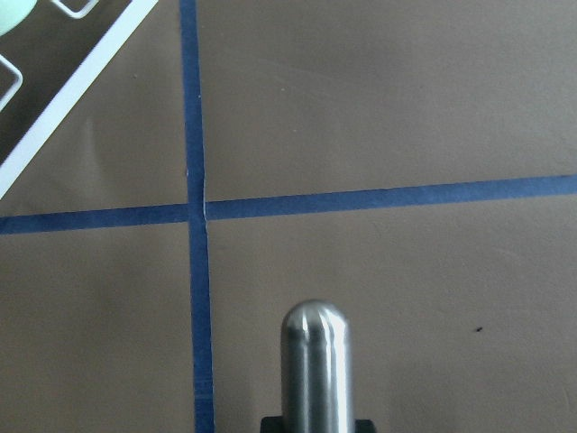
lens-to-surface at [520, 344] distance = 20.1 cm
the surface at [242, 417] distance from lens = 20.7 cm
the surface at [507, 178] camera range = 21.2 cm
dist the surface at [381, 416] to the surface at [507, 178] = 13.3 cm
camera range to the surface at [381, 416] = 20.1 cm
the surface at [270, 259] camera depth = 21.6 cm
the surface at [407, 333] / the surface at [270, 259] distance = 7.7 cm
